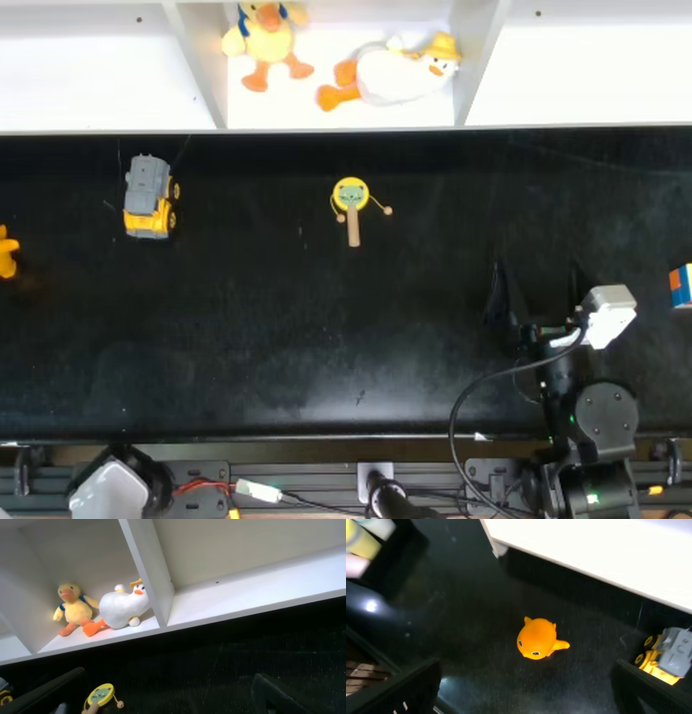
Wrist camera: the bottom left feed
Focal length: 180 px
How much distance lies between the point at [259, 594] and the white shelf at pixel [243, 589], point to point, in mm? Just about 45 mm.
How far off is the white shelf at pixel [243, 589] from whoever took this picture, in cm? 37.8 cm from the camera.
